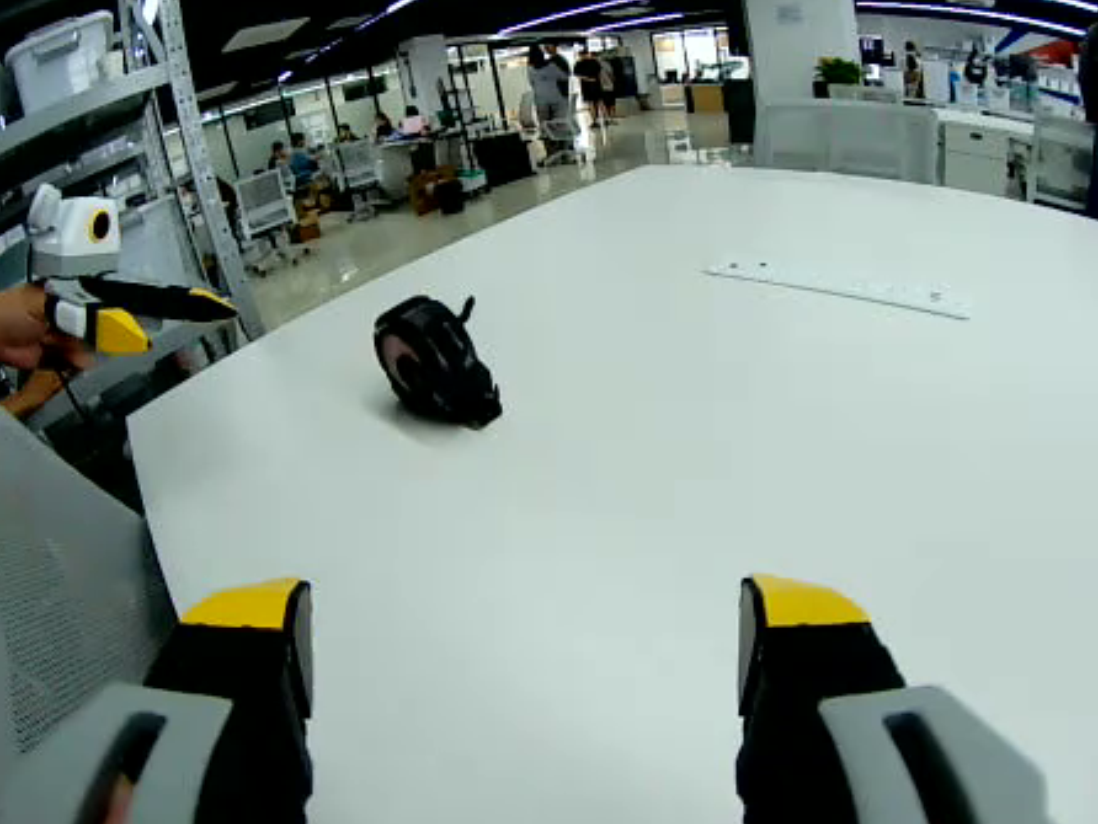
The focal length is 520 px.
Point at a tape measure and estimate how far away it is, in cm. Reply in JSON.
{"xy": [434, 360], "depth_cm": 35.8}
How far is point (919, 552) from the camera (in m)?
0.19
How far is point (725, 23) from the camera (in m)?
4.57
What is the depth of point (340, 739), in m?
0.17
